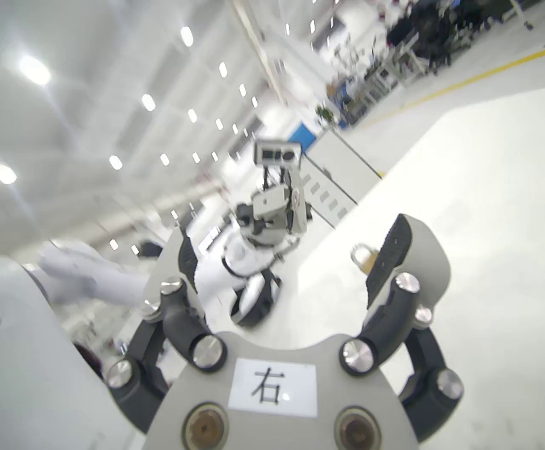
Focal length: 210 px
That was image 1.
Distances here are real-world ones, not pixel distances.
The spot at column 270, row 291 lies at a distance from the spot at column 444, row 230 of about 2.17m.
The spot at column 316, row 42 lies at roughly 5.78m from the camera.
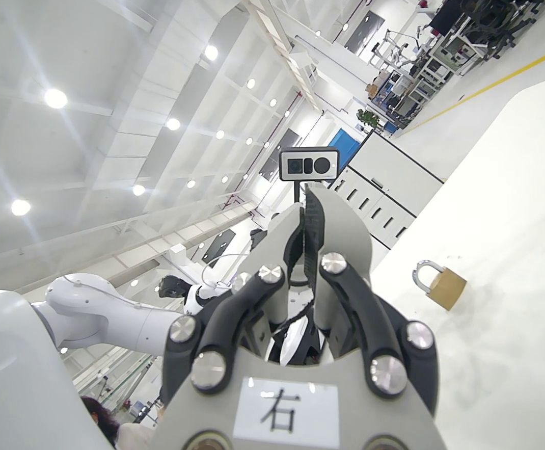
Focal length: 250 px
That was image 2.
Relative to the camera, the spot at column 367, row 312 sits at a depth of 0.08m.
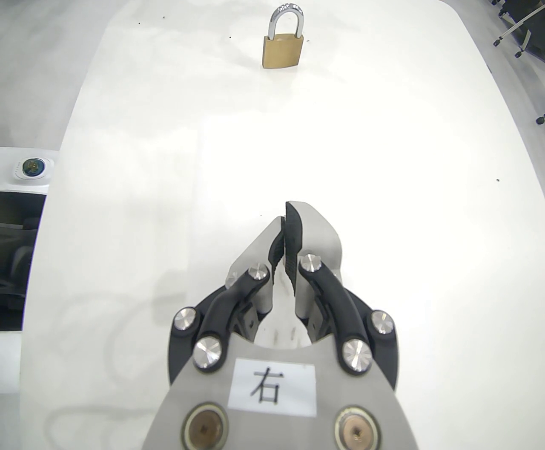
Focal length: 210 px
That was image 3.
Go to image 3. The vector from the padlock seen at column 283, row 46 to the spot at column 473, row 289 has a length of 0.32m.
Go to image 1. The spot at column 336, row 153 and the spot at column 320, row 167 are 0.22m apart.
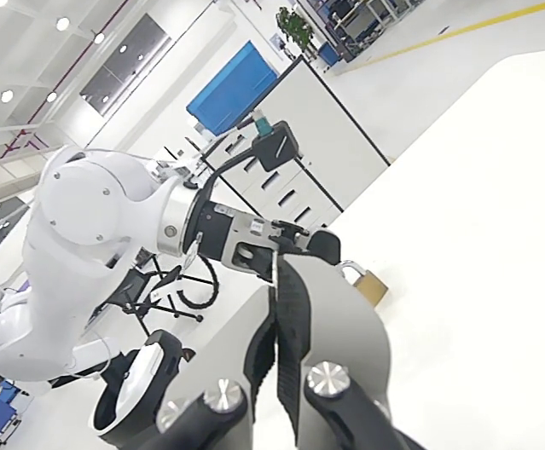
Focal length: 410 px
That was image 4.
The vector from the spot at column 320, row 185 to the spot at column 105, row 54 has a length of 5.10m.
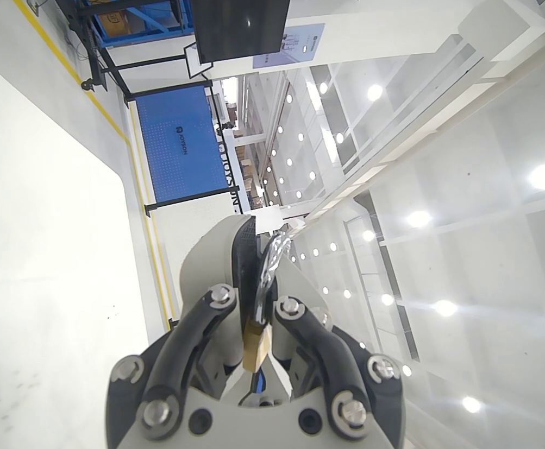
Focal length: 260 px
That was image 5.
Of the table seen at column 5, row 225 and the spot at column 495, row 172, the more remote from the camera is the spot at column 495, row 172.
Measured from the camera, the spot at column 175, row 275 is 3.04m away.
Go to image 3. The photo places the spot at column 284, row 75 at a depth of 0.24m.
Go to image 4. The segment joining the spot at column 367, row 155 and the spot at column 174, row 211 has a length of 2.10m.
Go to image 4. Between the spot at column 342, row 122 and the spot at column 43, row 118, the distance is 5.40m.
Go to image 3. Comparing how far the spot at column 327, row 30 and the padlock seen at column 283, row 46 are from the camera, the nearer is the padlock seen at column 283, row 46.
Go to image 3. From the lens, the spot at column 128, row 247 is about 0.16m away.
